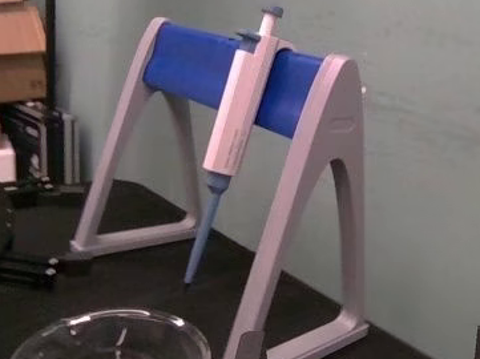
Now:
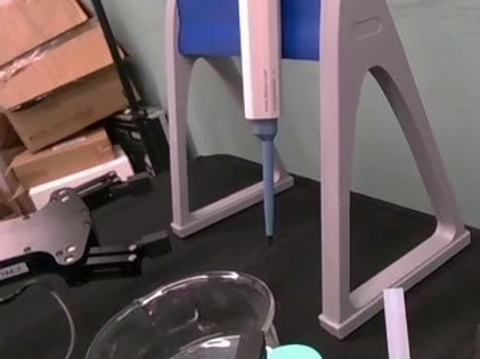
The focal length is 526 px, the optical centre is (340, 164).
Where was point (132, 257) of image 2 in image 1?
[50, 271]
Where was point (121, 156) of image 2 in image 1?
[6, 148]
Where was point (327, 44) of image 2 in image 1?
[304, 129]
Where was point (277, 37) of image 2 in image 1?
[256, 105]
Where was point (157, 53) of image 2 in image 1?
[86, 59]
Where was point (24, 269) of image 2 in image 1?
out of view
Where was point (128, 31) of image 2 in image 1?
[62, 26]
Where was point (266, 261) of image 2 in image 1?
[166, 305]
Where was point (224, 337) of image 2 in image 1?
out of view
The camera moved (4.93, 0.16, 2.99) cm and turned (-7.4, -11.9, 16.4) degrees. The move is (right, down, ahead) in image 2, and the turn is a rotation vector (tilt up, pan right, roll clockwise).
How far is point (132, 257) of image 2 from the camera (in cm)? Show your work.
In image 1: (50, 271)
Lens distortion: small
Without the rotation = (50, 271) rotated by (7.4, 11.9, -16.4) degrees = (211, 251)
Shift in x = 211 - 132 = 79 px
Pixels from centre = 211 - 340 = -129 px
Depth = (focal length * move right - pixels from centre * move ahead) / shift = (526 * 4.93 - (-129) * 2.99) / 79 = (2593.18 - (-385.71)) / 79 = 2978.89 / 79 = 37.7 cm
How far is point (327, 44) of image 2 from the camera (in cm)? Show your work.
In image 1: (304, 129)
Lens distortion: small
Without the rotation = (304, 129) rotated by (7.4, 11.9, -16.4) degrees = (394, 56)
Shift in x = 394 - 327 = 67 px
Pixels from centre = 394 - 340 = 54 px
Depth = (focal length * move right - pixels from centre * move ahead) / shift = (526 * 4.93 - 54 * 2.99) / 67 = (2593.18 - 161.46) / 67 = 2431.72 / 67 = 36.3 cm
